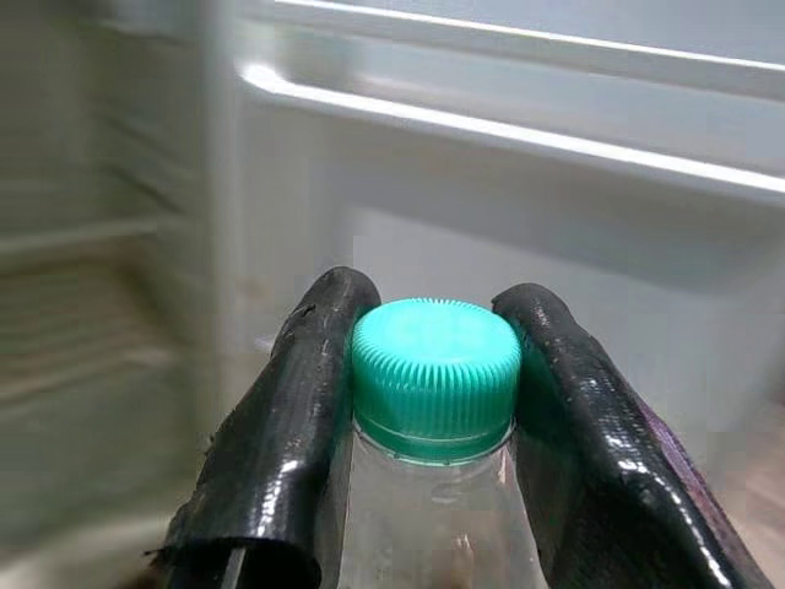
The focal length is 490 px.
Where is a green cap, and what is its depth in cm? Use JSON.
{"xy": [437, 362], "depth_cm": 7.2}
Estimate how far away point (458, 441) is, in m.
0.074
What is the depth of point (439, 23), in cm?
24.3
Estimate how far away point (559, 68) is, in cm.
23.7
